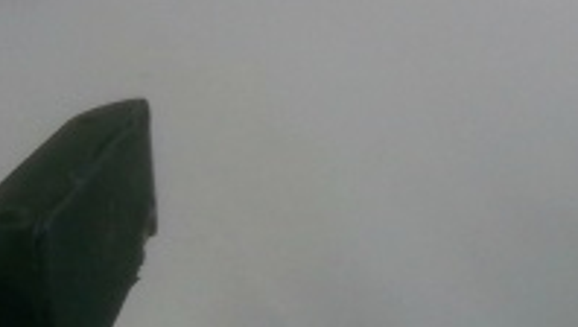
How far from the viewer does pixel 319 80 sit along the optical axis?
261 mm

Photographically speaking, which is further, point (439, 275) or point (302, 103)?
point (302, 103)

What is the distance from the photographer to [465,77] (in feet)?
0.860

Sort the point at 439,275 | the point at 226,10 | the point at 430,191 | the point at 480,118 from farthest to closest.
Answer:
the point at 226,10, the point at 480,118, the point at 430,191, the point at 439,275

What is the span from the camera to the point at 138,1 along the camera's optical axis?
0.296 metres

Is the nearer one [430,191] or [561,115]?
[430,191]

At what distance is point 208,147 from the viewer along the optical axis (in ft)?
0.780

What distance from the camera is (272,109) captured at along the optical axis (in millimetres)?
250

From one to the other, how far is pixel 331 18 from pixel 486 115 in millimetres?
85

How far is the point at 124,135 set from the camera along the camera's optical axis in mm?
84

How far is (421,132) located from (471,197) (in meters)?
0.033

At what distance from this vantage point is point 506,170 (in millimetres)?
230

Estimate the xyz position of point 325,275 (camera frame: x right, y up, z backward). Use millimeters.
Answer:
(12, -35, -204)

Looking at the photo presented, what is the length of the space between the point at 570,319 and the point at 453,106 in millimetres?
93

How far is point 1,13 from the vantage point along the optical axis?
0.948ft

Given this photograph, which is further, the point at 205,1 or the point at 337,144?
the point at 205,1

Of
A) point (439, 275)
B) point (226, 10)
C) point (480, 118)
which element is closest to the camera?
point (439, 275)

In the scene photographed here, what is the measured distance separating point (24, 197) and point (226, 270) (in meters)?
0.139

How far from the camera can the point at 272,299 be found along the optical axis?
7.85 inches

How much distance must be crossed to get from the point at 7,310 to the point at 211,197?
15.6cm

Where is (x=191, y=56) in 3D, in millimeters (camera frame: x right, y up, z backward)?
(-41, 46, -271)

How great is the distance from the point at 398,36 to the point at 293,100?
63 mm

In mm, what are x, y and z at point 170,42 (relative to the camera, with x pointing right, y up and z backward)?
(-51, 53, -276)
